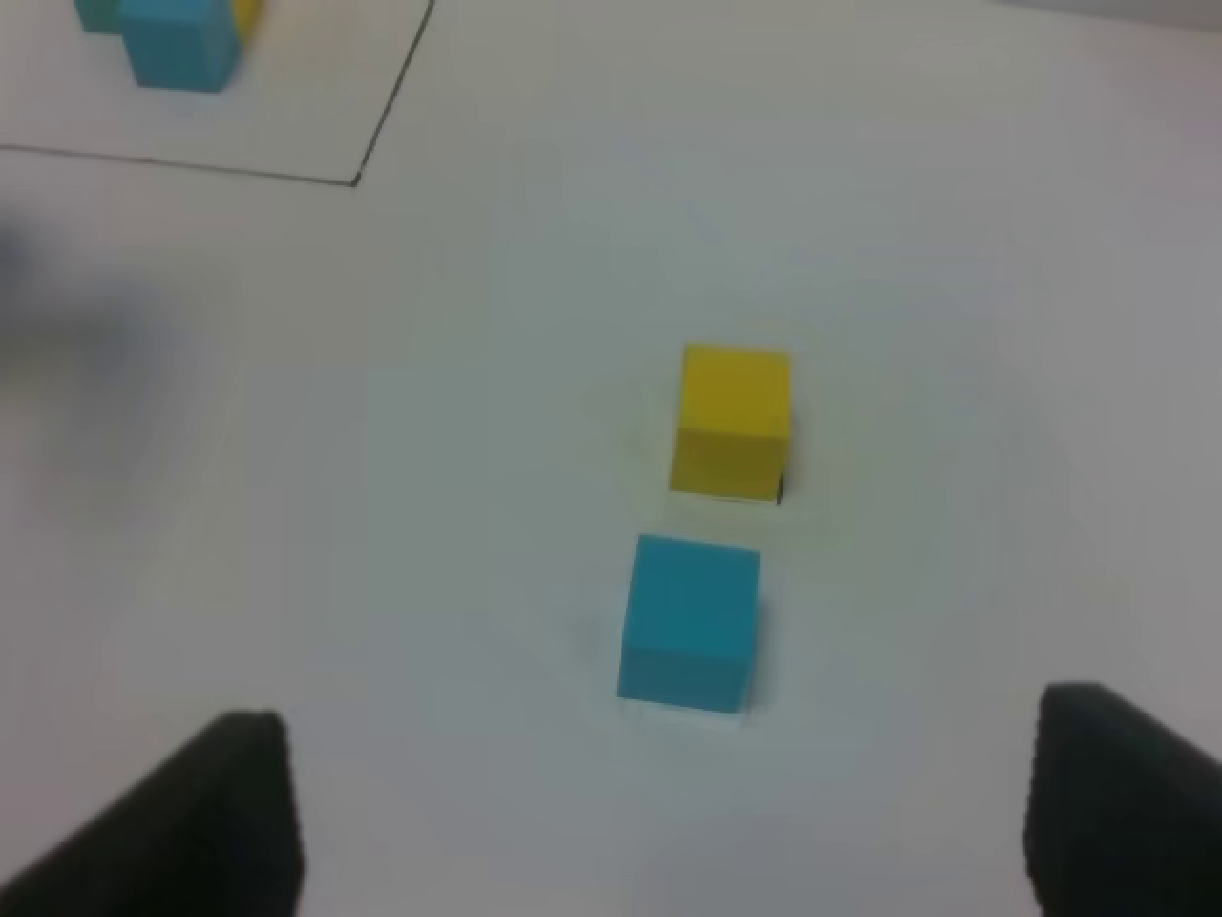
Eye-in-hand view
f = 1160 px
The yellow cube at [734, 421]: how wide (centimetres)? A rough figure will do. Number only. 4
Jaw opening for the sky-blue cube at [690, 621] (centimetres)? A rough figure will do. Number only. 4
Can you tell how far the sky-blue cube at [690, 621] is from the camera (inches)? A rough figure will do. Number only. 14
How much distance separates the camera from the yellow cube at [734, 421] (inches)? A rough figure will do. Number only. 16
